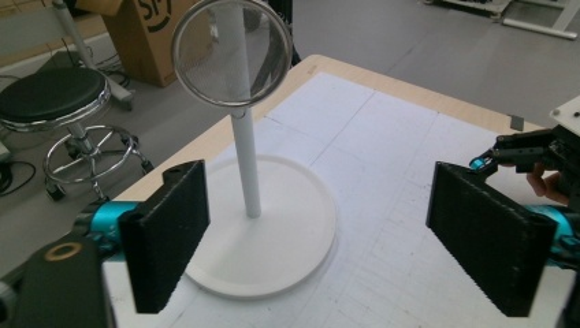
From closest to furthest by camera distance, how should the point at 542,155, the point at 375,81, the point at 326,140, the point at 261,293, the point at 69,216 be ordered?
the point at 261,293 → the point at 542,155 → the point at 326,140 → the point at 375,81 → the point at 69,216

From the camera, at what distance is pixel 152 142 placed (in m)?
1.423

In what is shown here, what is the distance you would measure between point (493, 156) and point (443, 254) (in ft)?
0.440

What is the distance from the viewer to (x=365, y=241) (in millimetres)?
367

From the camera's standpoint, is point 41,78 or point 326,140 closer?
point 326,140

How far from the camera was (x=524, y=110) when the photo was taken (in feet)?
5.220

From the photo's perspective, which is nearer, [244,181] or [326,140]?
[244,181]

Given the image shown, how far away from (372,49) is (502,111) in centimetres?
89.2

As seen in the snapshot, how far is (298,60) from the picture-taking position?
1.398 meters

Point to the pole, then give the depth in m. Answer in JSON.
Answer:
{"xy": [246, 170], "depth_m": 0.314}

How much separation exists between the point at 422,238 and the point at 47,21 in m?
1.924

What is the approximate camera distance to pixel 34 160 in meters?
1.328

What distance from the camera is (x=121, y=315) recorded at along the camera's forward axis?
0.992ft

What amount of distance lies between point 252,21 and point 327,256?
264 mm

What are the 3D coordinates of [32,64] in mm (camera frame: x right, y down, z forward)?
(-1708, -658, 1951)

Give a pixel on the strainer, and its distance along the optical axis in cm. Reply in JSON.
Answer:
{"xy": [233, 52], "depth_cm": 21.8}

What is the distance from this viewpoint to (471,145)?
488 mm

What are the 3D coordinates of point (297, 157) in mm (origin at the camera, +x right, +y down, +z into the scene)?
(11, -10, 465)

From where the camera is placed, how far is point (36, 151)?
1.368m
